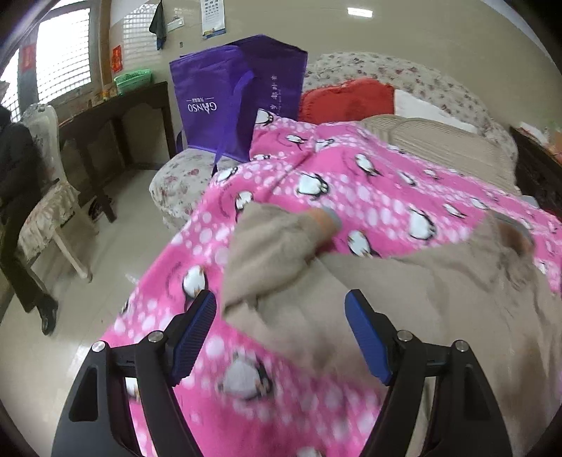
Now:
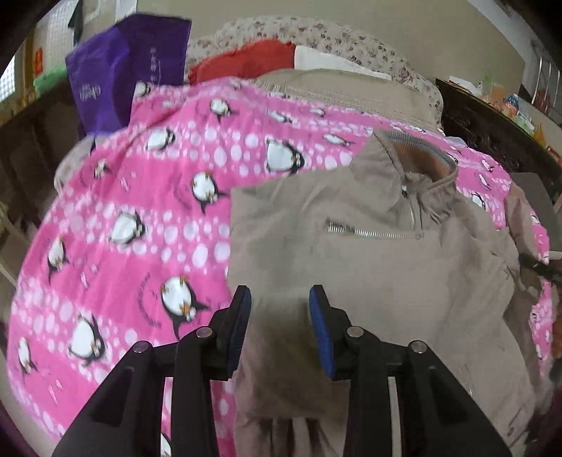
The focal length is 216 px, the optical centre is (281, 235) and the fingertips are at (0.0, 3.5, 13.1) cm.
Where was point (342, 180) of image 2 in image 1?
[463, 254]
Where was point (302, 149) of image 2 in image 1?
[435, 221]
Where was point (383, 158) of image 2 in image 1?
[491, 237]
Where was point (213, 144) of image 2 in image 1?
[366, 204]
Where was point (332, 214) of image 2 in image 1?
[456, 282]
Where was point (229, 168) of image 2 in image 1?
[380, 230]
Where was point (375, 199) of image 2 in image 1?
[482, 271]
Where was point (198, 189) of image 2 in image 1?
[354, 244]
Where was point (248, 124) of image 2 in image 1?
[392, 188]
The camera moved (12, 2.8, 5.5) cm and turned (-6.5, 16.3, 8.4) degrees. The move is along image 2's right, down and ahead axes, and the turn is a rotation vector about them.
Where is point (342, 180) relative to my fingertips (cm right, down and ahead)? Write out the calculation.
Match in image 1: (463, 254)
Lens distortion: too large to triangulate
Depth ≈ 24.7 cm
Right of the camera ≈ 7.5 cm
Down from the camera ≈ -6.7 cm
Offset = (right, down, depth) − fingertips = (7.5, -6.7, 24.7) − (0.0, 3.5, 13.1) = (7.5, -10.2, 11.6) cm
Is that point where the fingertips would close? no
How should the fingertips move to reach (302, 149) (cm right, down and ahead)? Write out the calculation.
Match in image 1: (435, 221)
Lens distortion: too large to triangulate
Depth ≈ 27.0 cm
Right of the camera ≈ 2.9 cm
Down from the camera ≈ -11.4 cm
Offset = (right, down, depth) − fingertips = (2.9, -11.4, 27.0) − (0.0, 3.5, 13.1) = (2.9, -14.9, 13.9) cm
Is that point where the fingertips would close? no
